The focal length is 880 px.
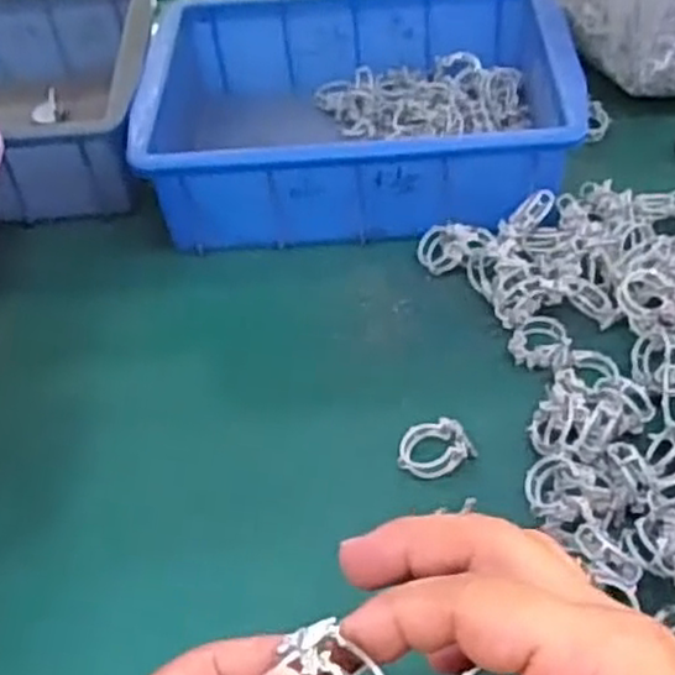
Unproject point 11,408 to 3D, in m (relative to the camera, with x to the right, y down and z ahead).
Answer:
(-0.163, 0.036, 0.445)

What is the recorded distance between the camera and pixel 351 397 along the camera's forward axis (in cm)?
43.4

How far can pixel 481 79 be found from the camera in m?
0.551

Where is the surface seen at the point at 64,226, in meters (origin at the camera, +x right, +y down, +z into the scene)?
(-0.165, -0.067, 0.534)

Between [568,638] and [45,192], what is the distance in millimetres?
421

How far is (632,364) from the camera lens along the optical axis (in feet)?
1.373

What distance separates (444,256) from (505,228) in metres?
0.035

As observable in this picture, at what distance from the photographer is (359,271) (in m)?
0.494

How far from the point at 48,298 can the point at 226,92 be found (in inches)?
7.74

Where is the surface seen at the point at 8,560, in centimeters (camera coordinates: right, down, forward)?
(-14.6, 9.9, 39.5)

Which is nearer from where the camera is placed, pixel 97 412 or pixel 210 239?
pixel 97 412

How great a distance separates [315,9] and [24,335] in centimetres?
27.3

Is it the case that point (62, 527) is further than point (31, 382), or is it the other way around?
point (31, 382)

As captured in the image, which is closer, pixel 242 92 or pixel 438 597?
pixel 438 597

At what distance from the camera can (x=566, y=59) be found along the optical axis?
19.27 inches

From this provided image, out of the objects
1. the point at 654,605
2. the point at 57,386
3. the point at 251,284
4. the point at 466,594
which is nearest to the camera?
the point at 466,594

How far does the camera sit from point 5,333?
1.570 ft

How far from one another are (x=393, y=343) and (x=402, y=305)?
2.6 cm

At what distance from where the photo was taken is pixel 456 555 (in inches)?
9.49

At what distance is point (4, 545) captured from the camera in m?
0.398

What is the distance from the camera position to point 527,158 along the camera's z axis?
17.98 inches

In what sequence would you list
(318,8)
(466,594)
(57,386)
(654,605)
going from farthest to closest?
(318,8) → (57,386) → (654,605) → (466,594)
